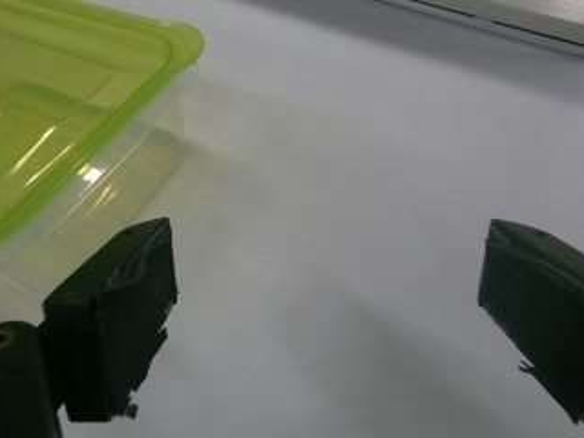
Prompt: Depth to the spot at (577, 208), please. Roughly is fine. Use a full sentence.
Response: The camera sees the spot at (577, 208) at a depth of 157 millimeters.

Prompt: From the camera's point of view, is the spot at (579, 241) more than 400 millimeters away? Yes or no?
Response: no

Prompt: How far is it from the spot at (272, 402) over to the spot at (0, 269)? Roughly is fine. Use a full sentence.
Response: Taking depth into account, the spot at (272, 402) and the spot at (0, 269) are 118 millimeters apart.

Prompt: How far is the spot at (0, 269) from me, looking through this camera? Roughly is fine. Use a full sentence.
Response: Looking through the camera, the spot at (0, 269) is about 154 millimeters away.

